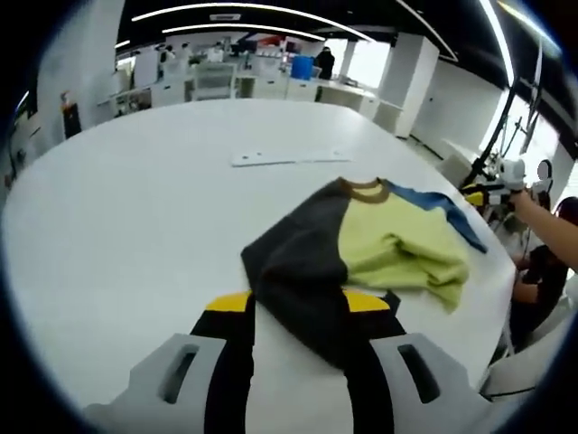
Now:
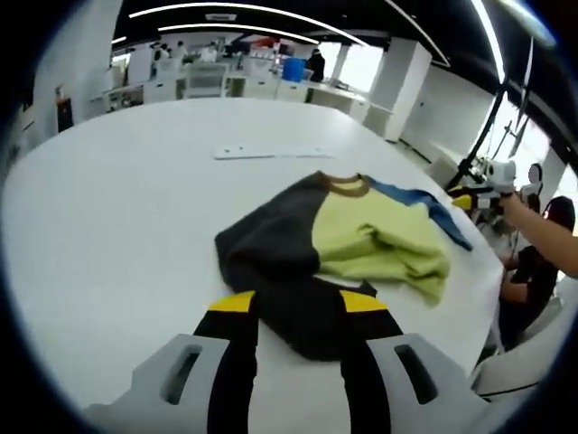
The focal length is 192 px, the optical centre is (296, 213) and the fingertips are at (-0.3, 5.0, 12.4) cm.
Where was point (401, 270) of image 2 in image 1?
[423, 279]
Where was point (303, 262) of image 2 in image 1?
[333, 275]
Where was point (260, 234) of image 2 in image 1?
[291, 248]
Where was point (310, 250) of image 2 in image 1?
[338, 262]
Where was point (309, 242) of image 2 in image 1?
[336, 254]
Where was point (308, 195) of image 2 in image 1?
[331, 203]
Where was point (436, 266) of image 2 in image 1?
[456, 274]
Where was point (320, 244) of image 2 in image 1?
[347, 256]
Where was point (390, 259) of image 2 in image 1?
[412, 268]
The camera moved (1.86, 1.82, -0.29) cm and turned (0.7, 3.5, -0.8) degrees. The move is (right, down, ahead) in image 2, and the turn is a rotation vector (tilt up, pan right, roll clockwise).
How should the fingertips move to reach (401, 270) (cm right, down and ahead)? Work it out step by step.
Same point in image 1: (423, 279)
Lens distortion: too large to triangulate
Depth by eye ~ 22.4 cm
Right of the camera ~ 14.2 cm
Down from the camera ~ 7.7 cm
From the fingertips = (right, down, depth) - fingertips = (14.2, 7.7, 22.4) - (-0.3, 5.0, 12.4) = (14.5, 2.7, 10.0) cm
Between the fingers? no
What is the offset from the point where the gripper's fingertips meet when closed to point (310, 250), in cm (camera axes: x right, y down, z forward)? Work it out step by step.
Same point in image 1: (338, 262)
Lens distortion: too large to triangulate
Depth by eye ~ 21.6 cm
Right of the camera = (x - centre x) * depth / focal length = (310 - 296) * 21.6 / 192 = 1.6 cm
Down from the camera = (y - centre y) * depth / focal length = (250 - 213) * 21.6 / 192 = 4.2 cm
From the fingertips = (right, down, depth) - fingertips = (1.6, 4.2, 21.6) - (-0.3, 5.0, 12.4) = (1.9, -0.8, 9.2) cm
Between the fingers? no
